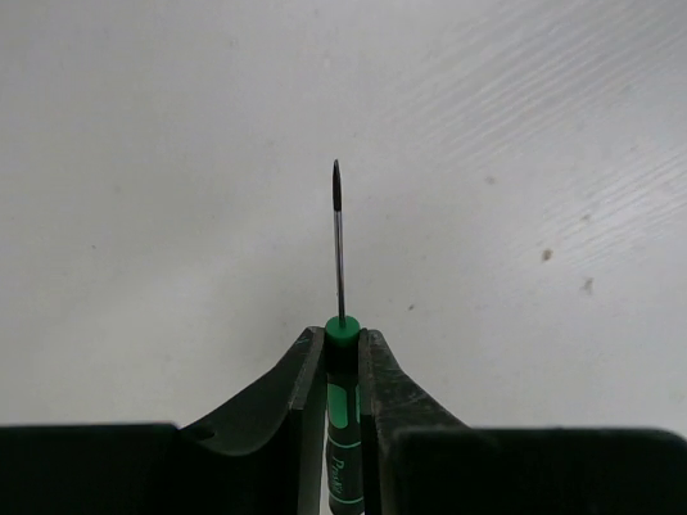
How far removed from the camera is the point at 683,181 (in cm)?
21.9

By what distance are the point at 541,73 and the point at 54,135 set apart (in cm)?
21.5

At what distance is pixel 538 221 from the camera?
0.755 ft

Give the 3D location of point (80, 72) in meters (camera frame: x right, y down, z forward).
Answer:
(-0.113, -0.079, 0.223)

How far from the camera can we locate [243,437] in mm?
72

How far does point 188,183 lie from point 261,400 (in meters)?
0.167

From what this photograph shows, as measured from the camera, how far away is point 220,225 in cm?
24.2

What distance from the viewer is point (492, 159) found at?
0.730ft

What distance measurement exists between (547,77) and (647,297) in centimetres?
11.7

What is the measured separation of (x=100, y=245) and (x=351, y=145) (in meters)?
0.132

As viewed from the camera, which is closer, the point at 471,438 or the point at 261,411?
the point at 471,438

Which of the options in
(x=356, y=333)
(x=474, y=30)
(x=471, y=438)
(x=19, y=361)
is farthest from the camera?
(x=19, y=361)

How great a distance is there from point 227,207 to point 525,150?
0.451ft

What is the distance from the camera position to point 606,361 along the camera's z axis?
0.825 feet

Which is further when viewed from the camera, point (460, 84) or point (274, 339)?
point (274, 339)

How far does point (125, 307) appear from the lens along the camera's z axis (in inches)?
10.25

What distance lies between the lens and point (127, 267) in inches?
9.94

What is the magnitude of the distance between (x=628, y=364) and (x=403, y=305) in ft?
0.399

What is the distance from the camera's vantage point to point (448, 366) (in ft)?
0.849

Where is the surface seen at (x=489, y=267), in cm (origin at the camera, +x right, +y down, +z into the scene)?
(7.0, 0.5, 23.9)

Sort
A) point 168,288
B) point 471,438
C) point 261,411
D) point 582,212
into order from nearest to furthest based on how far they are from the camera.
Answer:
point 471,438
point 261,411
point 582,212
point 168,288

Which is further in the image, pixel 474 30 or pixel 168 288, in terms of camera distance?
pixel 168 288

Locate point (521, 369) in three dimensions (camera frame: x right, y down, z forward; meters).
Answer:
(0.093, 0.058, 0.256)
